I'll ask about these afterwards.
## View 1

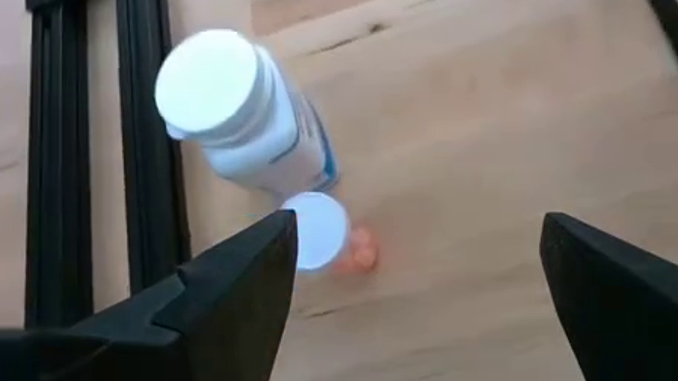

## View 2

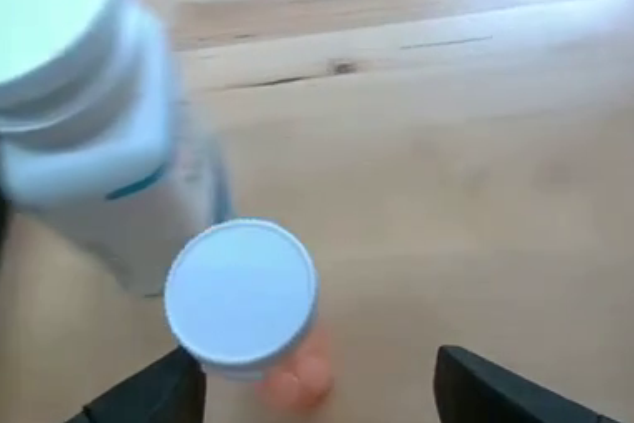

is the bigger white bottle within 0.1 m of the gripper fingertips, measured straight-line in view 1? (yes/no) yes
